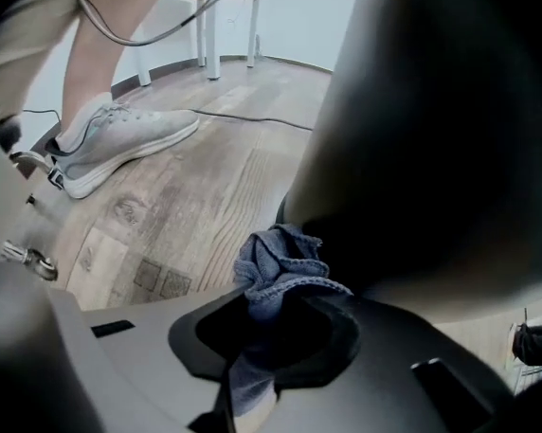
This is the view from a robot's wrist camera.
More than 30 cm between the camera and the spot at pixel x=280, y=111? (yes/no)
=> yes
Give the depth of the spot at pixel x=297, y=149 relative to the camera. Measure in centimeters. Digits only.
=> 27.5
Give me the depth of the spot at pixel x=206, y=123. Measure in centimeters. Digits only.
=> 28.6
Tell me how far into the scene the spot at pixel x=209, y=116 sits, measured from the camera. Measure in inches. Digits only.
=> 12.2
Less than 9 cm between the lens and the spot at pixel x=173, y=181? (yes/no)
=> no
